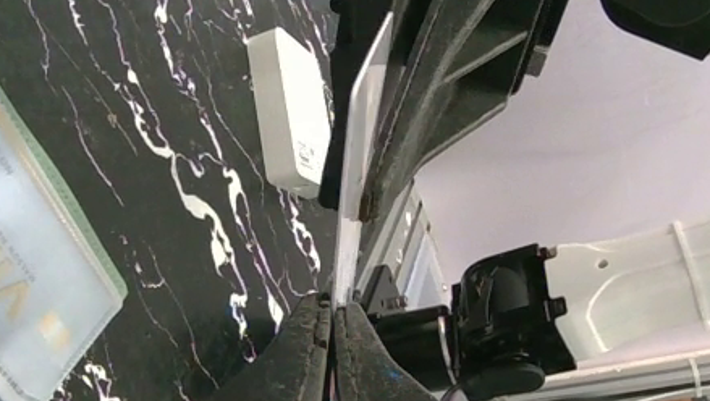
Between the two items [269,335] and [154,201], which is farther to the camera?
[269,335]

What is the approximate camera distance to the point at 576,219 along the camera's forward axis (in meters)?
0.758

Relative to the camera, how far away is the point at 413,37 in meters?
0.173

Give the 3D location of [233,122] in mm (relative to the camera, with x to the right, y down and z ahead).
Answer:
(-72, -46, 417)

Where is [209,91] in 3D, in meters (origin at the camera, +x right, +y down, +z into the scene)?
(-0.082, -0.061, 0.397)

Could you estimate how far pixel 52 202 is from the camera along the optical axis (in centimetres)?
23.0

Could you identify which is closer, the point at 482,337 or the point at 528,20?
the point at 528,20

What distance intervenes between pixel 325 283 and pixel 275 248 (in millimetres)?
73

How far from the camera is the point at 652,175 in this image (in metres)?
0.720

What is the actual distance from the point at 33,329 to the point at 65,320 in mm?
13

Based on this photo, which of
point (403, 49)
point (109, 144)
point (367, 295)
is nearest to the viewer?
point (403, 49)

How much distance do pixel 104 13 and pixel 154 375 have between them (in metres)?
0.164

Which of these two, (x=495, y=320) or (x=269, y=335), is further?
(x=495, y=320)

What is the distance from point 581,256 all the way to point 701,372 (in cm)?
41.7

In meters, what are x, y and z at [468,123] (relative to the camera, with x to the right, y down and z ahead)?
(0.032, -0.022, 0.204)

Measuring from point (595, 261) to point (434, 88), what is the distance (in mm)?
320

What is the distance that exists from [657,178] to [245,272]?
1.653 feet

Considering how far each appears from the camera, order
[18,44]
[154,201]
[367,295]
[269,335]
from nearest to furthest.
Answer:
[18,44] → [154,201] → [269,335] → [367,295]

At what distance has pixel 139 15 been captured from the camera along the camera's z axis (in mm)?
347

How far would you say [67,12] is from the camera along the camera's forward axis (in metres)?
0.295

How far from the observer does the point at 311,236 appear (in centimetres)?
48.6

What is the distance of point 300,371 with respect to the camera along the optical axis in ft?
0.323

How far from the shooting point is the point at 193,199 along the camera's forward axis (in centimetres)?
35.2
